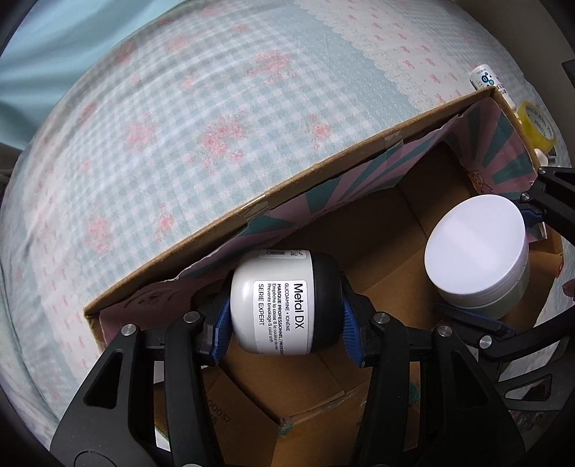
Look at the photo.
Need the closer of point (220, 101) and point (276, 259) to the camera.

Point (276, 259).

Quick one: depth of point (351, 336) in mm?

77 millimetres.

Find the depth of point (172, 77). [mm]

205 millimetres.

How much greater is the camera distance to point (432, 252) than to point (244, 348) in mm?

27 millimetres.

Estimate how far point (244, 348) lies from point (447, 257) in the physical scene. [mm]

118 millimetres.

Please estimate how far point (432, 252) lies from point (172, 77). [mm]

316 millimetres.

